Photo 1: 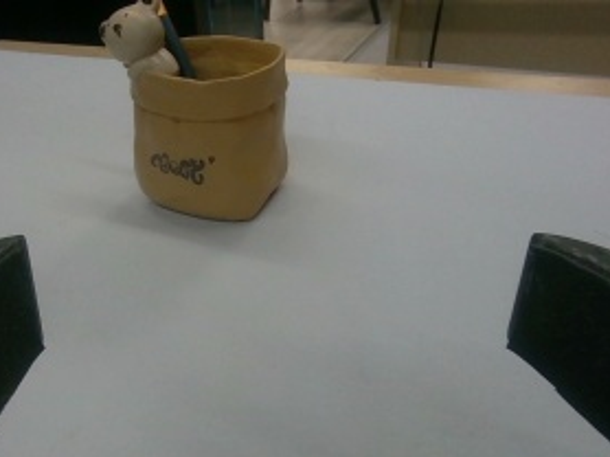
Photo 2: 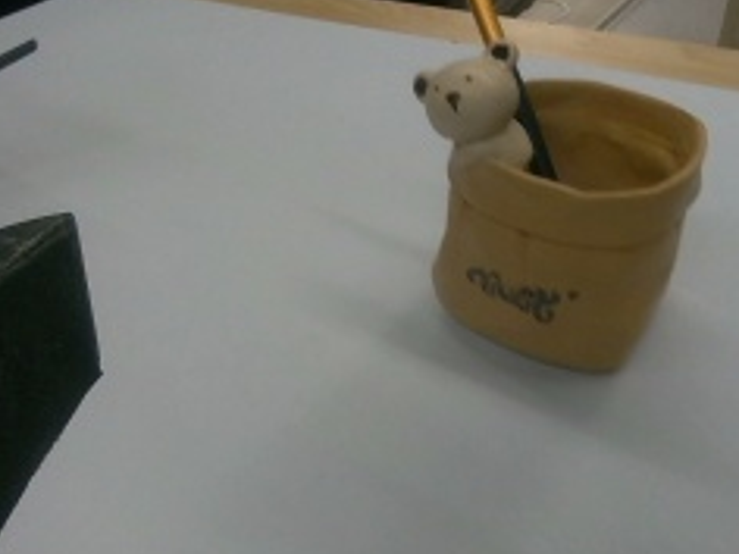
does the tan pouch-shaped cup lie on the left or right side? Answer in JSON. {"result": "right"}
